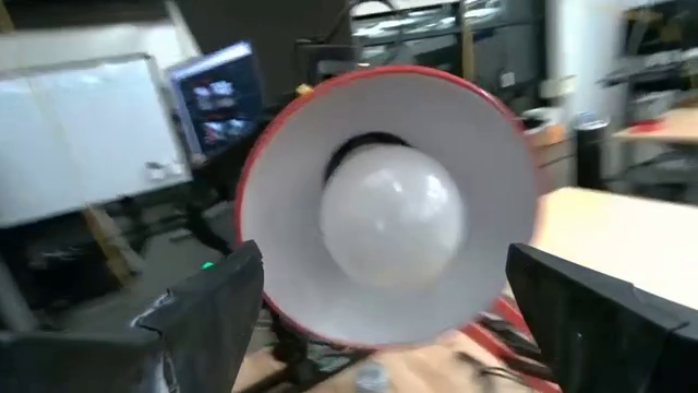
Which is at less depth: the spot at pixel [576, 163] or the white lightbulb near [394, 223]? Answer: the white lightbulb near [394, 223]
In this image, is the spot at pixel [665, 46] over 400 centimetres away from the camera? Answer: nope
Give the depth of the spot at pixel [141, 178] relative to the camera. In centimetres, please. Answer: 264.1 centimetres
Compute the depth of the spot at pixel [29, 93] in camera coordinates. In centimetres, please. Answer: 228.9 centimetres
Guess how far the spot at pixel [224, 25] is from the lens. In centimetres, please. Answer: 315.1 centimetres
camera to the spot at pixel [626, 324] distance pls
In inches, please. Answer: 2.5 inches
